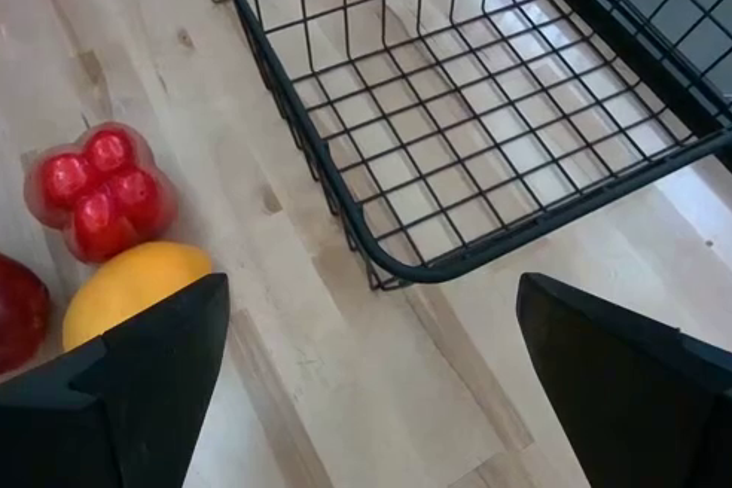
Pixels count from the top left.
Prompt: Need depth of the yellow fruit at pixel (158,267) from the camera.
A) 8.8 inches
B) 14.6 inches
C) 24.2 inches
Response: A) 8.8 inches

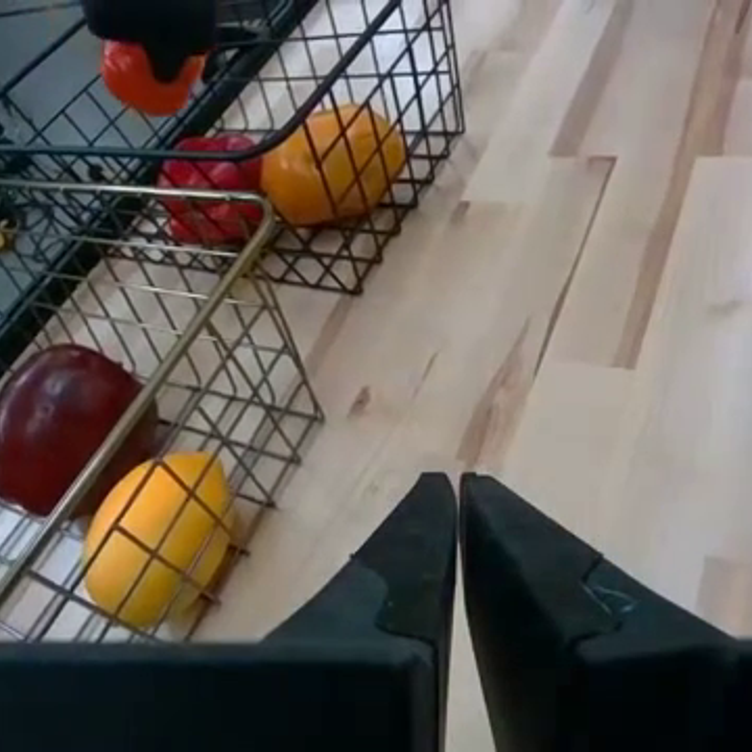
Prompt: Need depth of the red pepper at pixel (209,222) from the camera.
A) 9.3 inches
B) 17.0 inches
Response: B) 17.0 inches

